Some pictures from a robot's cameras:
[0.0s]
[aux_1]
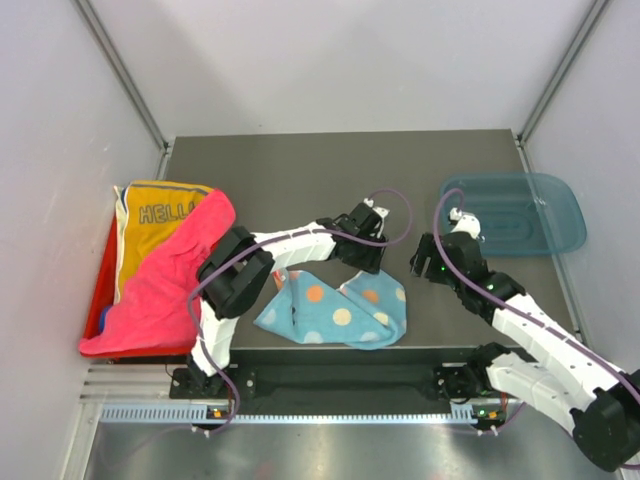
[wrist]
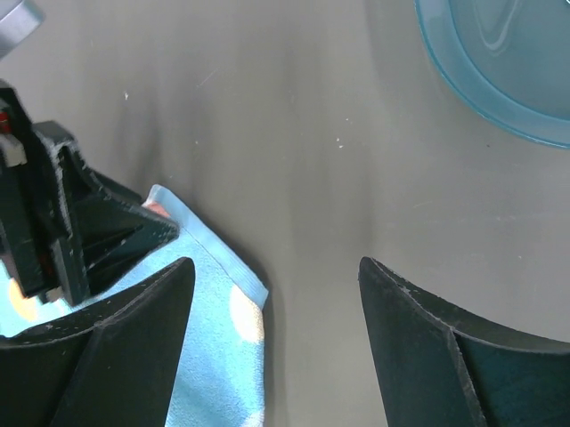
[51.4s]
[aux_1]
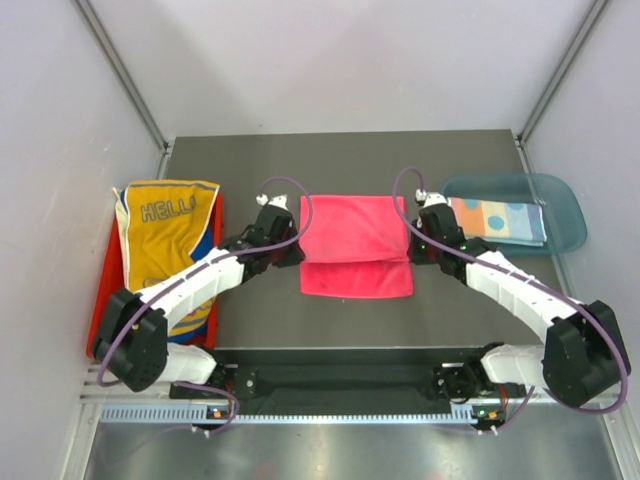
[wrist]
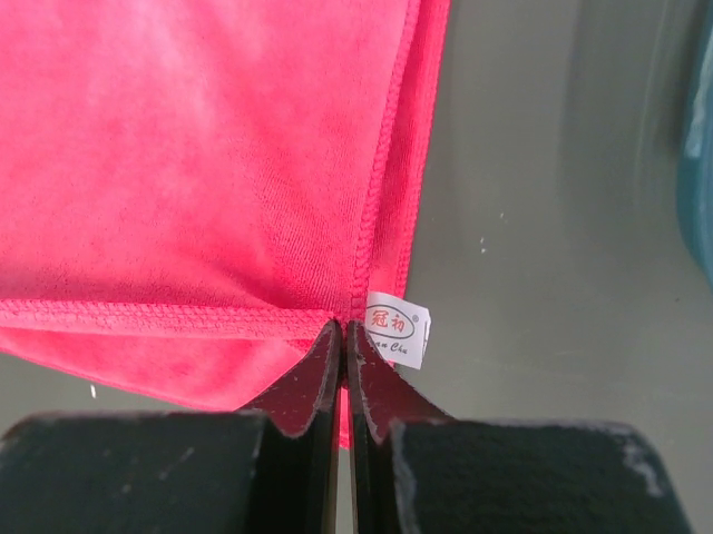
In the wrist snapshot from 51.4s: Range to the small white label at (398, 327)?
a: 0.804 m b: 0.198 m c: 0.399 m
b
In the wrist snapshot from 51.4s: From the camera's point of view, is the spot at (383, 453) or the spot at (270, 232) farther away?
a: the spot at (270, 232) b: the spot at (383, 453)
a
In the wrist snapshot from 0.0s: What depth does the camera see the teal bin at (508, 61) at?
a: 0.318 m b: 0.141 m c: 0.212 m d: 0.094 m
c
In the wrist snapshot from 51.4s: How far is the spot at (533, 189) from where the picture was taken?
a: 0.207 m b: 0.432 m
a
